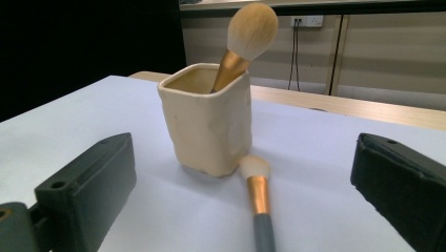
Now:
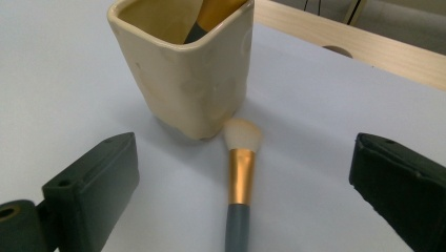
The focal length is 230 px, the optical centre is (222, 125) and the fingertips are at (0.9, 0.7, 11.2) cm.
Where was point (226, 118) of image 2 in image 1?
[240, 157]
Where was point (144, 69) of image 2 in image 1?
[180, 119]
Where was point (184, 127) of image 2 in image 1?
[208, 164]
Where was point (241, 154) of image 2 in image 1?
[256, 179]
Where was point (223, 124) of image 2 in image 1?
[238, 163]
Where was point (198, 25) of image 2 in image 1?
[214, 90]
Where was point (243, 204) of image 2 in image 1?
[266, 214]
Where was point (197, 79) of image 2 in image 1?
[219, 117]
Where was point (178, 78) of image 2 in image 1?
[206, 117]
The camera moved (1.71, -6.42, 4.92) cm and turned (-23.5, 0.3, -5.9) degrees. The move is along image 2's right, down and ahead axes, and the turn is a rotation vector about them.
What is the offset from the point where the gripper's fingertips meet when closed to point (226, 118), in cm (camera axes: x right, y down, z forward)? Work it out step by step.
In image 1: (240, 157)
Lens distortion: small
With the camera's turn undone = (240, 157) rotated by (23.5, -0.3, 5.9) degrees = (241, 63)
Parallax in y = 63 - 118 = -55 px
Pixels from centre = 63 - 125 = -62 px
Depth = (focal length * move down - pixels from centre * move ahead) / parallax = (230 * (-6.42) - (-62) * 4.92) / (-55) = (-1476.6 - (-305.04)) / (-55) = -1171.56 / (-55) = 21.3 cm
Right of the camera = (x - centre x) * depth / focal length = (226 - 222) * 21.3 / 230 = 0.4 cm
Down from the camera = (y - centre y) * depth / focal length = (118 - 125) * 21.3 / 230 = -0.6 cm
Offset = (right, down, depth) - fingertips = (0.4, -0.6, 21.3) - (0.9, 0.7, 11.2) = (-0.5, -1.3, 10.1) cm
Between the fingers? no
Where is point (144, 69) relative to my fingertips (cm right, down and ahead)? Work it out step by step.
In image 1: (180, 119)
Lens distortion: small
With the camera's turn undone = (180, 119) rotated by (23.5, -0.3, 5.9) degrees = (180, 13)
Parallax in y = 13 - 69 = -56 px
Pixels from centre = 13 - 125 = -112 px
Depth = (focal length * move down - pixels from centre * move ahead) / parallax = (230 * (-6.42) - (-112) * 4.92) / (-56) = (-1476.6 - (-551.04)) / (-56) = -925.56 / (-56) = 16.5 cm
Right of the camera = (x - centre x) * depth / focal length = (144 - 222) * 16.5 / 230 = -5.6 cm
Down from the camera = (y - centre y) * depth / focal length = (69 - 125) * 16.5 / 230 = -4.0 cm
Offset = (right, down, depth) - fingertips = (-5.6, -4.0, 16.5) - (0.9, 0.7, 11.2) = (-6.5, -4.7, 5.3) cm
Between the fingers? no
